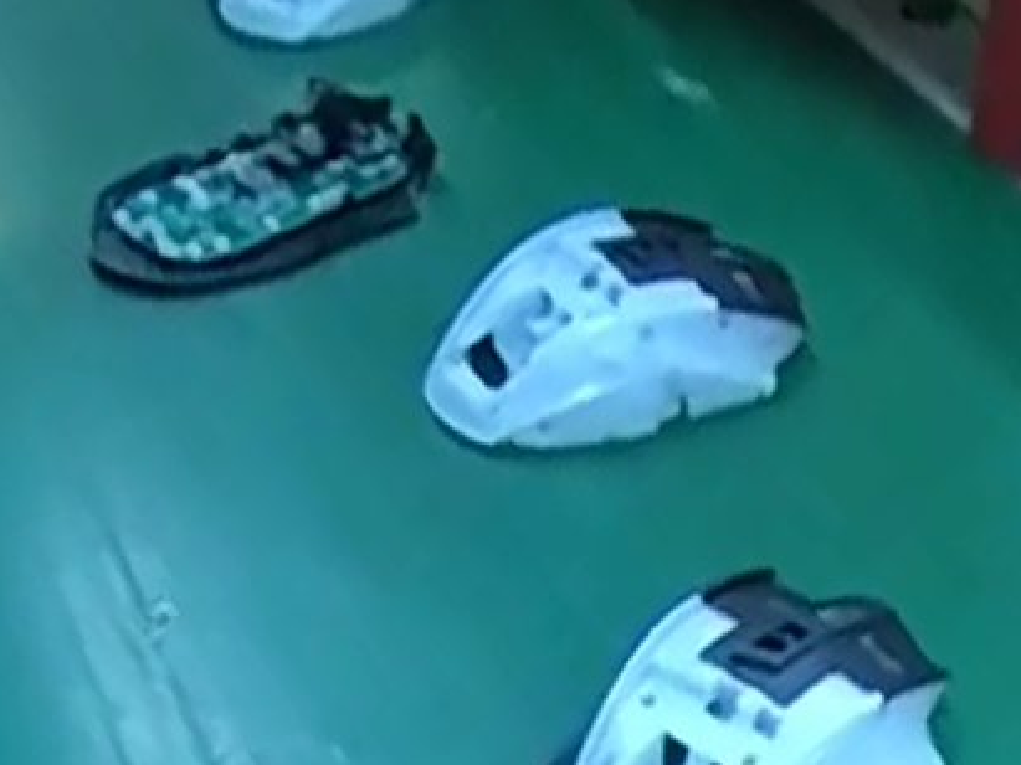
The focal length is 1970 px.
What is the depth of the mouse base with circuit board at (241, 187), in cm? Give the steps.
Edge pixels: (101, 279), (421, 119)
Real span: about 11.3 cm
Span in pixels = sqrt((421 - 101)^2 + (279 - 119)^2) = 358 px
Distance from the camera = focal length * real span / span in pixels = 1970 * 11.3 / 358 = 62.2 cm
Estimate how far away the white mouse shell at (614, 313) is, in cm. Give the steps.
Edge pixels: (423, 396), (792, 277)
Real span: about 11.1 cm
Span in pixels = sqrt((792 - 423)^2 + (396 - 277)^2) = 388 px
Distance from the camera = focal length * real span / span in pixels = 1970 * 11.1 / 388 = 56.4 cm
